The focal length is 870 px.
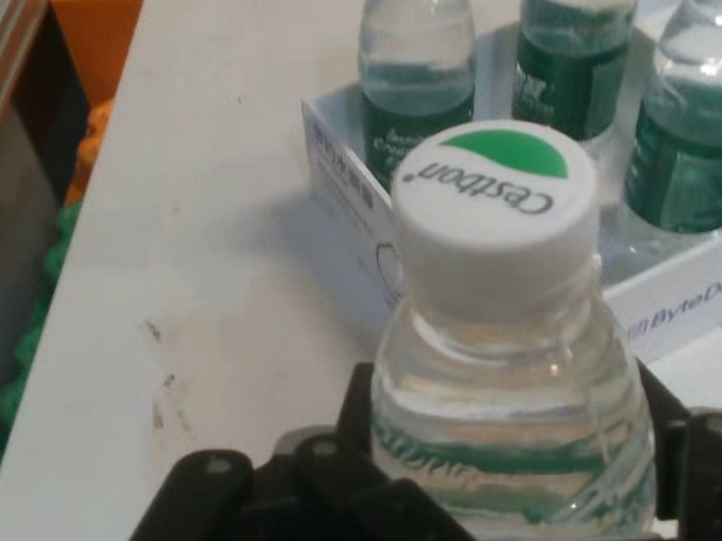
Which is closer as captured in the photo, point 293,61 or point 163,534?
point 163,534

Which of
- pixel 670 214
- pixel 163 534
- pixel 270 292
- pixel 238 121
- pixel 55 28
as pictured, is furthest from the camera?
pixel 55 28

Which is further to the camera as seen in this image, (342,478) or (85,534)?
(85,534)

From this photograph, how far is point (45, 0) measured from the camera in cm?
87.6

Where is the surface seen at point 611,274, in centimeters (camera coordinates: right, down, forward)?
(13.8, 0.2, 48.6)

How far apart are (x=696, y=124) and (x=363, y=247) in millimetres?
180

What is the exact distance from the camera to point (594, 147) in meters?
0.519

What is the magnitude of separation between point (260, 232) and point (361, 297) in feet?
0.265

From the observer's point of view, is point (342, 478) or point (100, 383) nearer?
point (342, 478)

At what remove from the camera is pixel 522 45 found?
48.3cm

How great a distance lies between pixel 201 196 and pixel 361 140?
111mm

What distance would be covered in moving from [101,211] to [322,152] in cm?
15.5

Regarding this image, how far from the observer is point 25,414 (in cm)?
44.8

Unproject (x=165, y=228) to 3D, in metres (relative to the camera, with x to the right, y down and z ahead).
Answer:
(-0.119, -0.026, 0.529)

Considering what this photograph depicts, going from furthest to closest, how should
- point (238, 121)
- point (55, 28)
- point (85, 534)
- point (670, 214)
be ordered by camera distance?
point (55, 28)
point (238, 121)
point (670, 214)
point (85, 534)

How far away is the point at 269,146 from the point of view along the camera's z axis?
0.575 metres

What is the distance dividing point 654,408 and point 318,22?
56.0 centimetres

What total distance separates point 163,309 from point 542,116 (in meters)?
0.241

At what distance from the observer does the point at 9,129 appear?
95.3 centimetres

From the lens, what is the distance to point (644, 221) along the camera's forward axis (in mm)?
466

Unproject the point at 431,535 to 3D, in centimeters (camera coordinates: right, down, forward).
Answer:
(0.8, 3.2, 10.5)

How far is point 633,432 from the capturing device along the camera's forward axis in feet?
0.499

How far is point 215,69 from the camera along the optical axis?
2.074 feet
